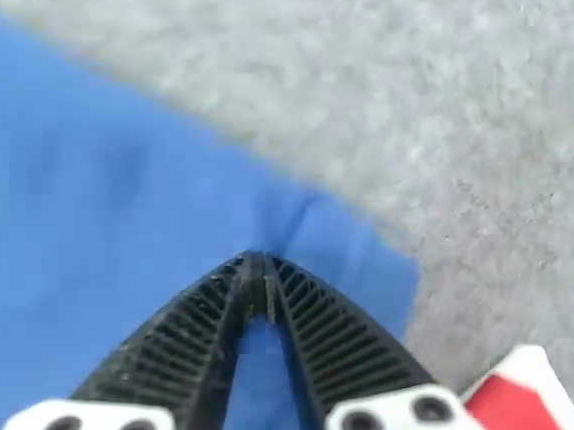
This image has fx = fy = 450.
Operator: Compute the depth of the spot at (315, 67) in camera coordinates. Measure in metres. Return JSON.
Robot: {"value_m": 0.140}
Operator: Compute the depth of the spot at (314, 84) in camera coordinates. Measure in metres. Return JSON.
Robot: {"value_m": 0.141}
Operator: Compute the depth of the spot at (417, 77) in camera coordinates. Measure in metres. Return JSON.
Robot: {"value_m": 0.147}
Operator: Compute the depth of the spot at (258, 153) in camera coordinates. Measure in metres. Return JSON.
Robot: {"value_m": 0.140}
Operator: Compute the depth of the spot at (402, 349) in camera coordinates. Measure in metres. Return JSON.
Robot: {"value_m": 0.093}
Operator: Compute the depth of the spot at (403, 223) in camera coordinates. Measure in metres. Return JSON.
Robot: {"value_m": 0.153}
